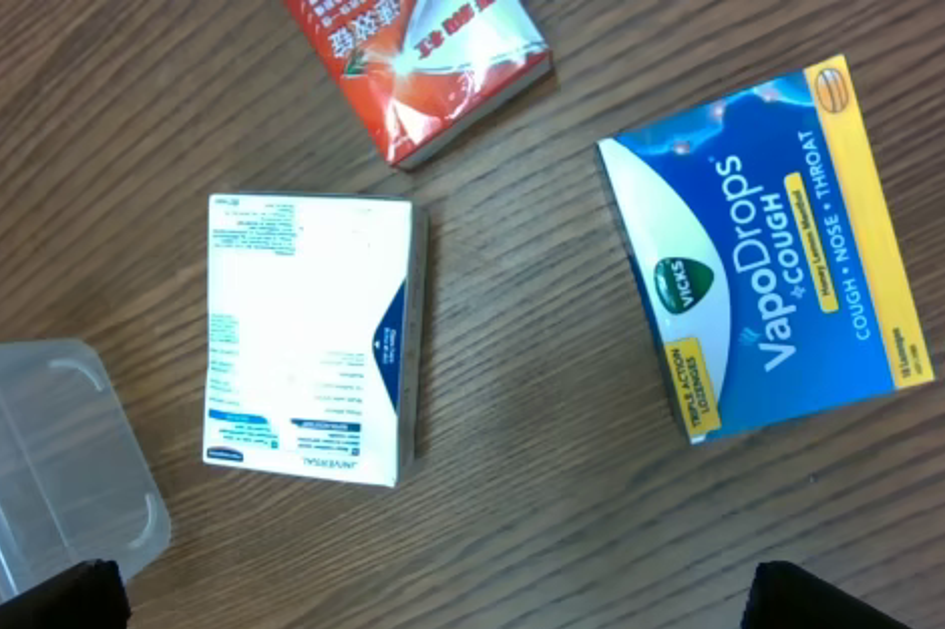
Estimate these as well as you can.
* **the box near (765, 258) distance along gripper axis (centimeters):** 14.2
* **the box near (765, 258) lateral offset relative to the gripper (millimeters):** right: 113
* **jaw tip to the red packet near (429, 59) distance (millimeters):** 197
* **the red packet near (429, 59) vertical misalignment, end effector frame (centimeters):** up: 7.2
